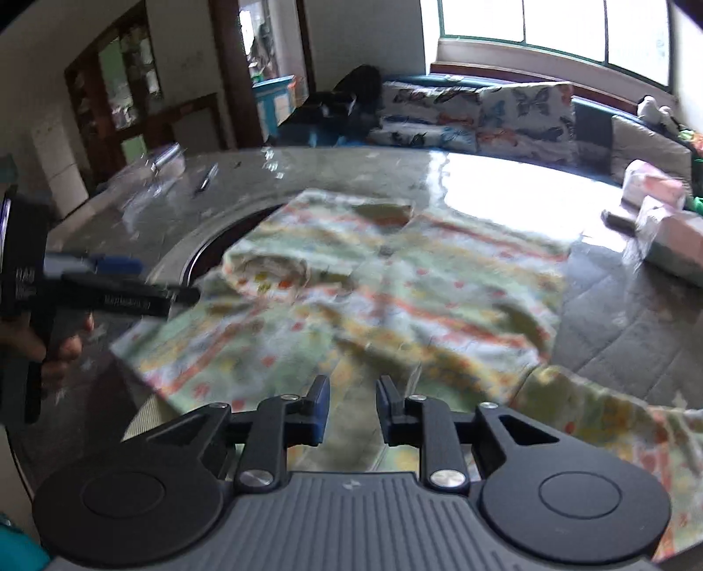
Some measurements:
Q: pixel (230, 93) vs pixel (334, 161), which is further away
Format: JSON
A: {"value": "pixel (230, 93)"}
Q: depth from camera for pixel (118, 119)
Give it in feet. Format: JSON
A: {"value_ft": 10.0}
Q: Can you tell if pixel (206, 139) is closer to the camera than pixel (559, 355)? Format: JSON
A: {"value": false}
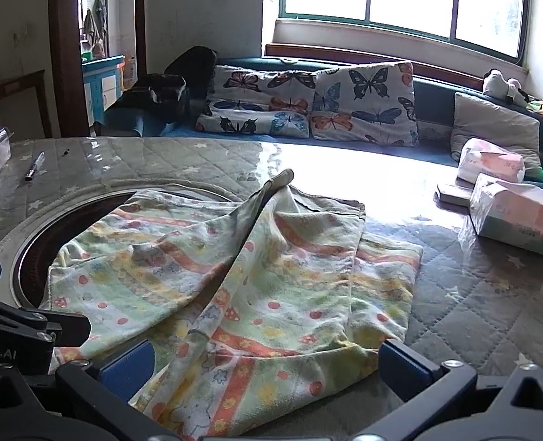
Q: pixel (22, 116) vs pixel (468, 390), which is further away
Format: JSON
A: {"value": "pixel (22, 116)"}
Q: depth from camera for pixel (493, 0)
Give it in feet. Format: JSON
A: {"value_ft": 6.4}
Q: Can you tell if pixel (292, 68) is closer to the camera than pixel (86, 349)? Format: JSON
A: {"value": false}
